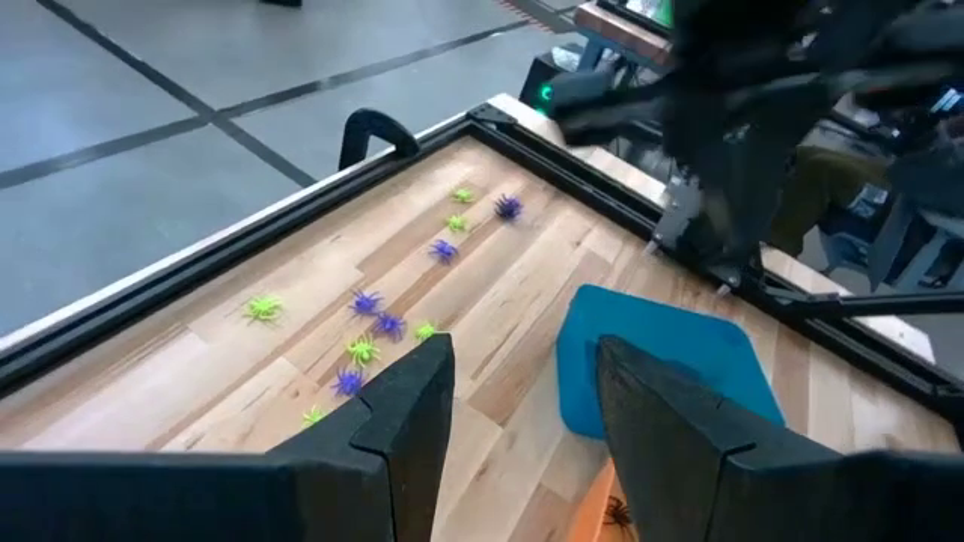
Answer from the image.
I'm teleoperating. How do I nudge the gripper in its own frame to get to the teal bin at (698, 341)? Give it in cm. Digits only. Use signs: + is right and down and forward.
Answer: [20.5, 17.7, 34.7]
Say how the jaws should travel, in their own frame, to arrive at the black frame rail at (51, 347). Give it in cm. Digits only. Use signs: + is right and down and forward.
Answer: [-30.5, 10.2, 19.3]
